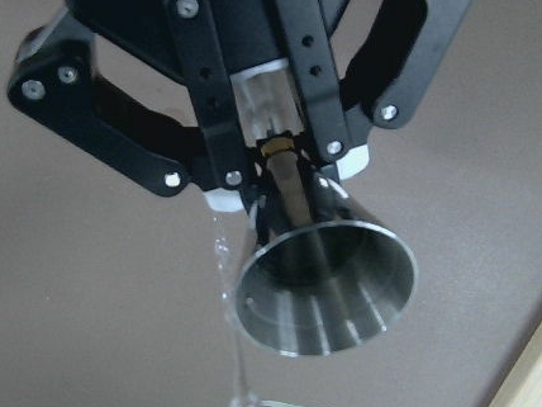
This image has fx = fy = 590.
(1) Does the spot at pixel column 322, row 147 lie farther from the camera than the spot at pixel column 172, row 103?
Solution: no
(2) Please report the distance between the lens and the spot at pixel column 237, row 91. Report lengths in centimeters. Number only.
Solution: 19.0
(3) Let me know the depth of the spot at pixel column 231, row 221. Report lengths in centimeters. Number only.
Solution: 36.6
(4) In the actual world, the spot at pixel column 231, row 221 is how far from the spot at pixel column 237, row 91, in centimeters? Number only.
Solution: 18.3
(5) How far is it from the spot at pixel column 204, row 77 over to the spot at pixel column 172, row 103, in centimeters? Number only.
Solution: 18.3
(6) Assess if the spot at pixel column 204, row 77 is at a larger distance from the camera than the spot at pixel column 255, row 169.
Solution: no
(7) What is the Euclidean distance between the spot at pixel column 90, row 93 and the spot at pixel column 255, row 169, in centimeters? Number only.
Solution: 5.9
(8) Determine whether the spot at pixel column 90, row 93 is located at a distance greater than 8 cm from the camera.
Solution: yes
